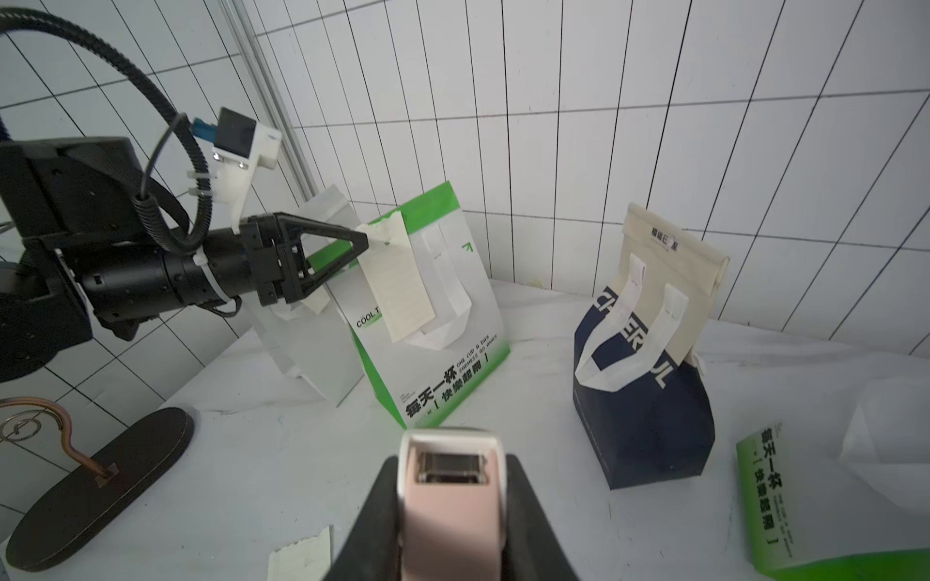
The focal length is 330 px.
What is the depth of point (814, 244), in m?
0.417
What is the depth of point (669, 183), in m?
0.455
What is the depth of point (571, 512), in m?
0.359
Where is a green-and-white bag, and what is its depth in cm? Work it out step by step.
Position in the image: (431, 337)
Endpoints: (381, 217), (461, 400)
Size in the image = √((461 - 381)² + (400 - 217)²) = 200 px
Real size ≈ 26.3 cm
Depth = focal length · real size / size in the image = 330 · 26.3 / 200 = 43.4 cm
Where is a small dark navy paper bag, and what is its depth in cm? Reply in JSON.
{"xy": [650, 422], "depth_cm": 30.0}
